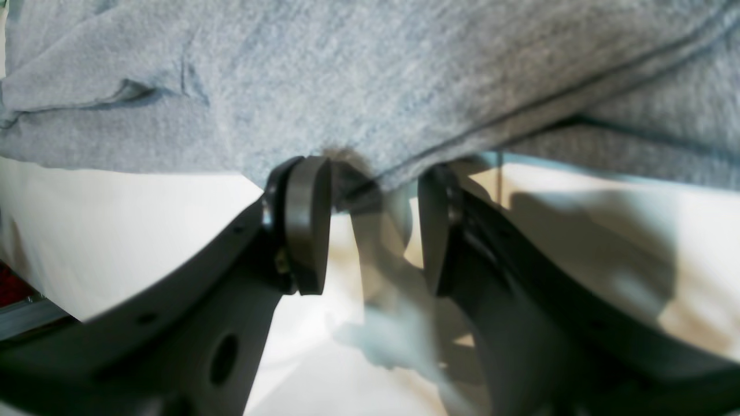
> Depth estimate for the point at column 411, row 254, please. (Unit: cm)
12.3 cm.
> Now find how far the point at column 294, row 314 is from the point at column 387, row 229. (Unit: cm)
7.6 cm.
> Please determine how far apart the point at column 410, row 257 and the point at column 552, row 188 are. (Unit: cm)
5.5 cm.
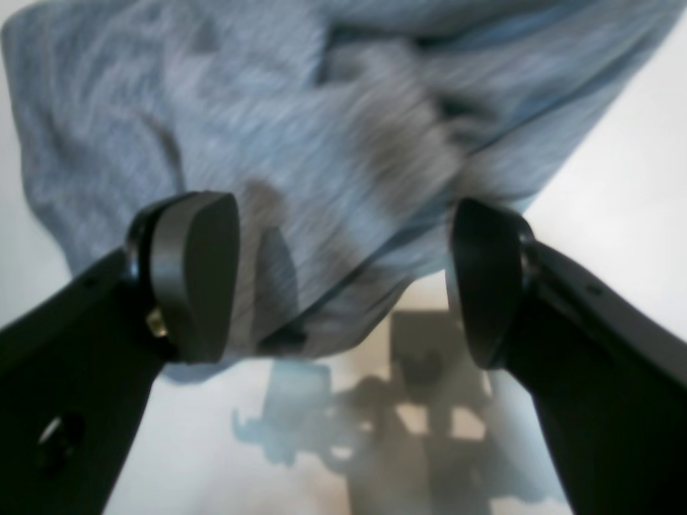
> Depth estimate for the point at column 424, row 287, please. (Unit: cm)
17.3 cm.
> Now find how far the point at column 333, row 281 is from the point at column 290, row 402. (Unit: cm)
6.8 cm.
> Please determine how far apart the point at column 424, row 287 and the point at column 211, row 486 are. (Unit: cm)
16.0 cm.
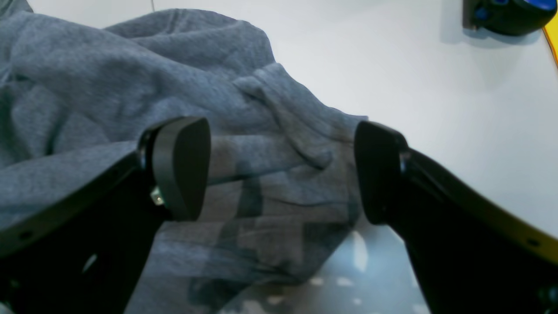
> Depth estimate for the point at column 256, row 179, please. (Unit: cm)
14.5 cm.
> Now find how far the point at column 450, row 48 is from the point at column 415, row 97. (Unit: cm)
5.2 cm.
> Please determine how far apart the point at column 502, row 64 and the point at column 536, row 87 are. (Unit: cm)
3.2 cm.
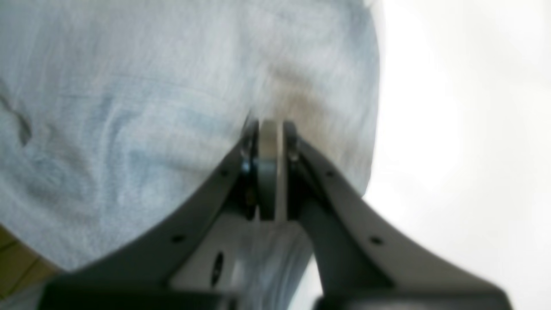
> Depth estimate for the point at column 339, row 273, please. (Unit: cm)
6.7 cm.
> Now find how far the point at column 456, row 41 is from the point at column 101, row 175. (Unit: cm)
32.9 cm.
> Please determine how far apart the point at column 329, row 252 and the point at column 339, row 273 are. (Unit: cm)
0.7 cm.
